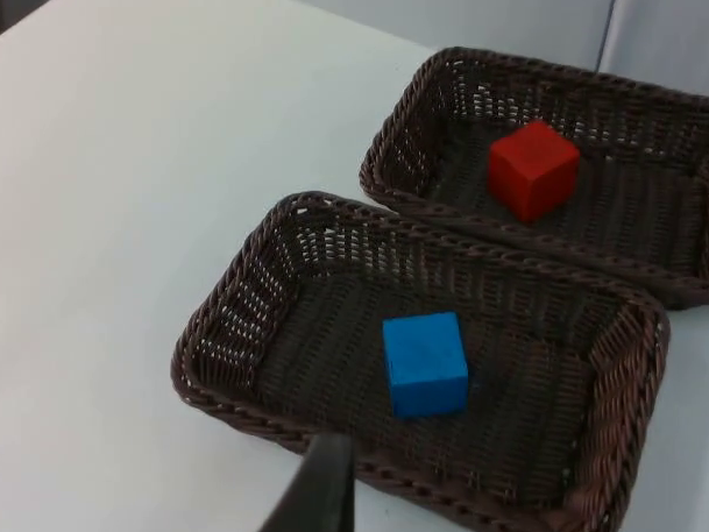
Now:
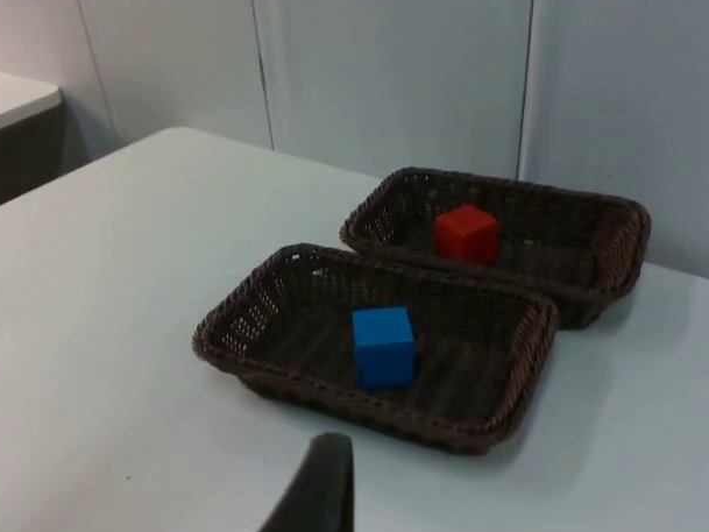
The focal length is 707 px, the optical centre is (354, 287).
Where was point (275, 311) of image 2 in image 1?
[279, 290]
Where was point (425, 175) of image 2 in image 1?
[475, 60]
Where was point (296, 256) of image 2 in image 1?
[303, 210]
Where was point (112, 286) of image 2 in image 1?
[68, 230]
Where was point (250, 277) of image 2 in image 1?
[243, 252]
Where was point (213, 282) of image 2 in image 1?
[197, 222]
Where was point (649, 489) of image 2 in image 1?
out of view
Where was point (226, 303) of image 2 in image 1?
[213, 300]
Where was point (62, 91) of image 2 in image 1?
out of view
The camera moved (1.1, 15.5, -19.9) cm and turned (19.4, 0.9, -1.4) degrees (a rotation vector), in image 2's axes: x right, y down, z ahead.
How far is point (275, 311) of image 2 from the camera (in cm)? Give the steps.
Match in image 1: (279, 290)
Lens distortion: small
Corrected for the turn = (279, 290) rotated by (-19.4, -0.9, 1.4) degrees = (260, 537)
Shift in y = 537 - 311 = 226 px
Pixels from centre = 537 - 287 = 250 px
Depth = (focal length * move down - pixels from centre * move ahead) / shift = (707 * 15.5 - 250 * (-19.9)) / 226 = (10958.5 - (-4975)) / 226 = 15933.5 / 226 = 70.5 cm
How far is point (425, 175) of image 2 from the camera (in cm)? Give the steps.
Match in image 1: (475, 60)
Lens distortion: small
Corrected for the turn = (475, 60) rotated by (-19.4, -0.9, 1.4) degrees = (460, 310)
Shift in y = 310 - 175 = 135 px
Pixels from centre = 310 - 287 = 23 px
Depth = (focal length * move down - pixels from centre * move ahead) / shift = (707 * 15.5 - 23 * (-19.9)) / 135 = (10958.5 - (-457.7)) / 135 = 11416.2 / 135 = 84.6 cm
